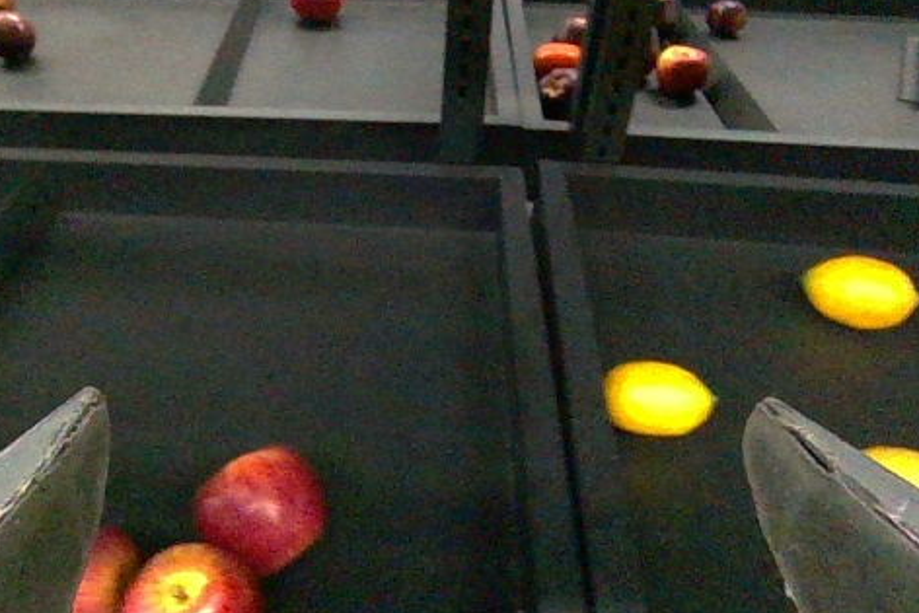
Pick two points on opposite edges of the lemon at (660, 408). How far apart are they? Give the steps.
Actual size ≈ 5.8 cm
Edges: (660, 362), (660, 434)
Size in the image = 434 - 362 = 72 px
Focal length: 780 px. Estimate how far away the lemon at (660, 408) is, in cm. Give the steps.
Depth = focal length · actual size / size in the image = 780 · 5.8 / 72 = 62.8 cm
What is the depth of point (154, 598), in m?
0.44
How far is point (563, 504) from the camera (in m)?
0.50
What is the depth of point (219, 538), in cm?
50.1
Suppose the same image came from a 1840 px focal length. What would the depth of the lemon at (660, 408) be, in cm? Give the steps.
Depth = focal length · actual size / size in the image = 1840 · 5.8 / 72 = 148.2 cm
